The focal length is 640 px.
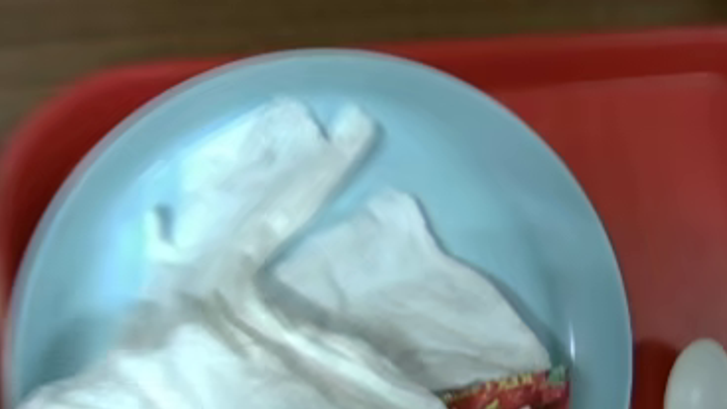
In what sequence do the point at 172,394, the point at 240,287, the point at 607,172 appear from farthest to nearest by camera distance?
the point at 607,172, the point at 240,287, the point at 172,394

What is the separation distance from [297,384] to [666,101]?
0.169 metres

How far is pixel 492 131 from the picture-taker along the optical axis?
215 millimetres

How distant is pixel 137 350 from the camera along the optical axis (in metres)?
0.183

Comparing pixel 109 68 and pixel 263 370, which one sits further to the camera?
pixel 109 68

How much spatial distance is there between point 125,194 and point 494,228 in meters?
0.117

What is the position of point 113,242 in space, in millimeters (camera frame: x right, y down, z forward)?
(-73, 11, 191)

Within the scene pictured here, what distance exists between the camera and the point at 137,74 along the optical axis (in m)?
0.200

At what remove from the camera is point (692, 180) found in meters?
0.233

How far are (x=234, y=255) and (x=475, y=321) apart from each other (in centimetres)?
8.1

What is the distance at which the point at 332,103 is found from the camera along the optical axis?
0.210 m

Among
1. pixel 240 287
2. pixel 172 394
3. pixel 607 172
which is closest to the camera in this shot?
pixel 172 394

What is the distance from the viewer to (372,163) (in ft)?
0.702

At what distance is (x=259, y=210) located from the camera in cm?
20.4

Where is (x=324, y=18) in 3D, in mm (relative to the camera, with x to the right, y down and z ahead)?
(-13, -62, 225)

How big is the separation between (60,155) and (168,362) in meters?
0.071

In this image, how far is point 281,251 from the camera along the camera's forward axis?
0.669 feet

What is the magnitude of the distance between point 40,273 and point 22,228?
19mm

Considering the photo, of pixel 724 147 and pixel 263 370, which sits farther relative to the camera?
pixel 724 147

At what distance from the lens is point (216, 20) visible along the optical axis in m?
0.219

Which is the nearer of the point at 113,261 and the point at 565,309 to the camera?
the point at 113,261

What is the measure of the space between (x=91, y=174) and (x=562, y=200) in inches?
5.78

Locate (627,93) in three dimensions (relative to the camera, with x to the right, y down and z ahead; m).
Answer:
(0.097, -0.040, 0.235)
